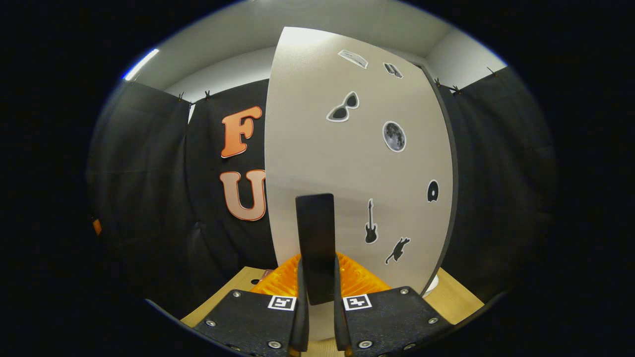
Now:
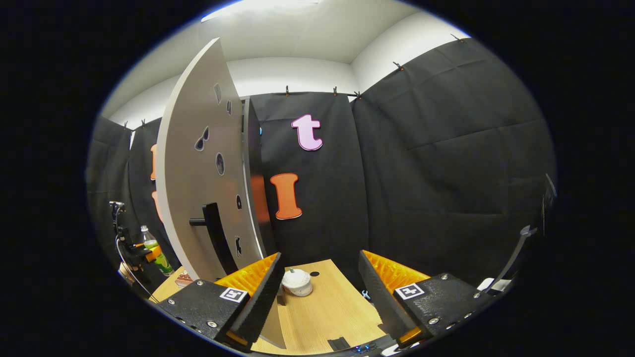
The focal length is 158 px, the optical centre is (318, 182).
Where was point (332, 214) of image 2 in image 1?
hidden
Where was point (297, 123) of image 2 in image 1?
hidden
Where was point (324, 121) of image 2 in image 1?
hidden
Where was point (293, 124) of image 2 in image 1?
hidden
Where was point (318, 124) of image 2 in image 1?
hidden
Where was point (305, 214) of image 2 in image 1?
hidden
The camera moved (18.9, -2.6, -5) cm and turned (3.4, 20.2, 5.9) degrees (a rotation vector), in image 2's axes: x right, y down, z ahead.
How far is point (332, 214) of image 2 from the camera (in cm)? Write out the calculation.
Same point in image 1: hidden, so can't triangulate
Depth by eye ≈ 70.8 cm
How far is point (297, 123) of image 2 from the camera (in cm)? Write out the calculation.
Same point in image 1: hidden, so can't triangulate
Depth by eye ≈ 65.6 cm
